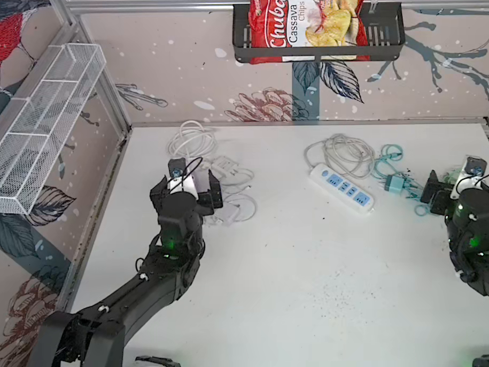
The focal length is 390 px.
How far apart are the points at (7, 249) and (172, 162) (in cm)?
38.7
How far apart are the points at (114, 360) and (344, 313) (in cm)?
54.3
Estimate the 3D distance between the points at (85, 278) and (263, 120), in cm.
67.6
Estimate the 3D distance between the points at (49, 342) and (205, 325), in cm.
47.8
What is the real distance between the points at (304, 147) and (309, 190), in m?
0.152
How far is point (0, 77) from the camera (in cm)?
77.3
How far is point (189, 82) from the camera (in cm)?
118.4
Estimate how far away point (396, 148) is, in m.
1.182
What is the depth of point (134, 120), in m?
1.293
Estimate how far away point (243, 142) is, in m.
1.205
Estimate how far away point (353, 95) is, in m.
1.236
